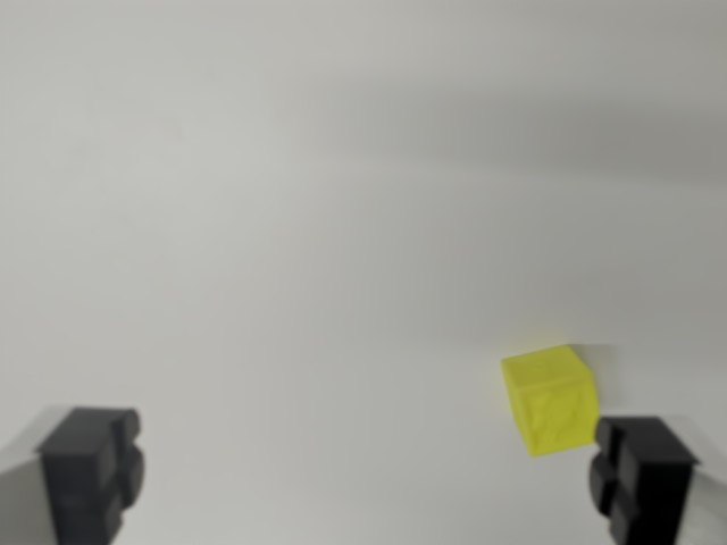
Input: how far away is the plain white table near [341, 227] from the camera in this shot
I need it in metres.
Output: Around 0.429 metres.
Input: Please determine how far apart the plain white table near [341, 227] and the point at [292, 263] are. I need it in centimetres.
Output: About 4.7 centimetres, straight-line.
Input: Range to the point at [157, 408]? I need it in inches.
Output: 18.4 inches from the camera.
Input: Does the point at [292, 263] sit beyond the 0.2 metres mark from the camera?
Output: yes
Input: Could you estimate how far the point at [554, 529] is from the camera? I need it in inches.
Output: Its depth is about 19.5 inches.
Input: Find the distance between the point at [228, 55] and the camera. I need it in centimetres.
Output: That's 39.9 centimetres.
